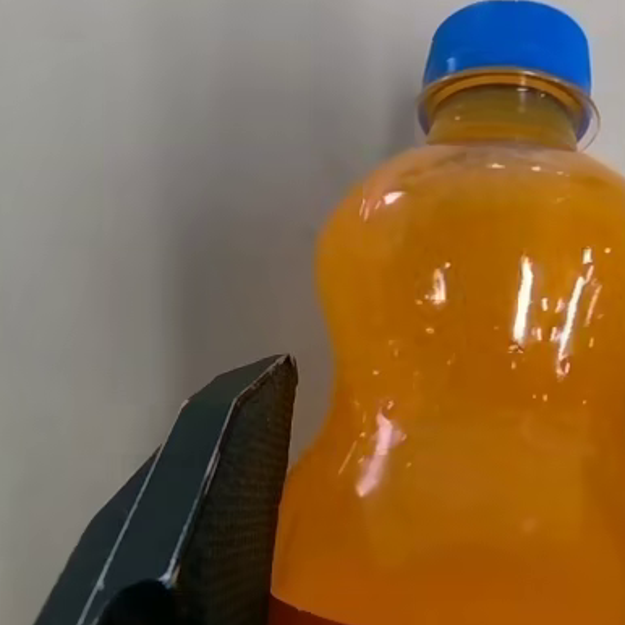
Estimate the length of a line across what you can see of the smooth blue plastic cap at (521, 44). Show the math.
Actual size ≈ 2.4 cm
Endpoints: (433, 41), (588, 47)
Apparent size = √((588 − 433)² + (47 − 41)²) = 155 px
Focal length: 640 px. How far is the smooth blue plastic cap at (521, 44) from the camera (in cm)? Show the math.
Distance from the camera = focal length × actual size / apparent size = 640 × 2.4 / 155 = 9.9 cm
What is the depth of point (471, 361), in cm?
8.1
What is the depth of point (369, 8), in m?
0.140
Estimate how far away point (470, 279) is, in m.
0.080
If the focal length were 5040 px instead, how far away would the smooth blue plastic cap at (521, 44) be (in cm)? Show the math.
Distance from the camera = focal length × actual size / apparent size = 5040 × 2.4 / 155 = 78.0 cm
